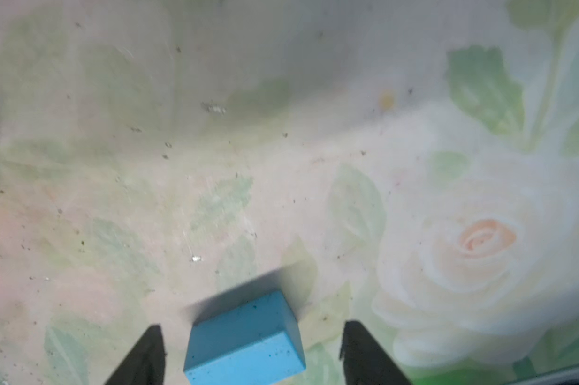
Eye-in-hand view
<question>Could you estimate how far the blue block at (243, 346) is from the fingertips of the gripper?</question>
<answer>Distance is 2.9 inches.</answer>
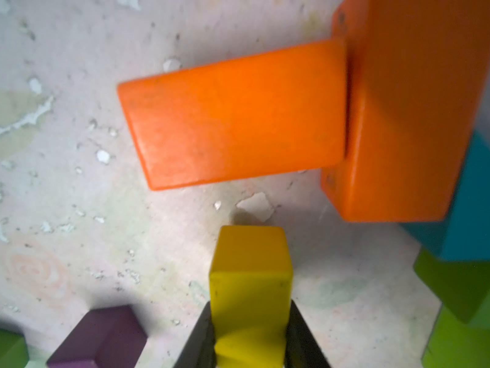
<question>Could you estimate how far the yellow block at (250, 273) is from the fingertips of the gripper?</question>
<answer>Distance is 1.5 inches.</answer>
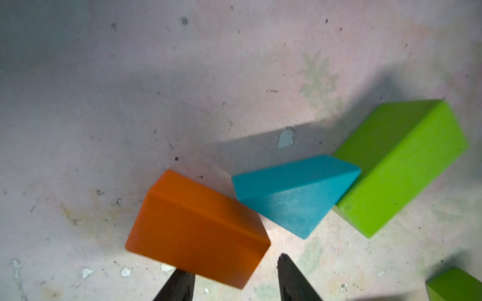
<question>Could you estimate how far the green block at (399, 167) is from the fingertips of the gripper?</question>
<answer>Distance is 3.4 inches.</answer>
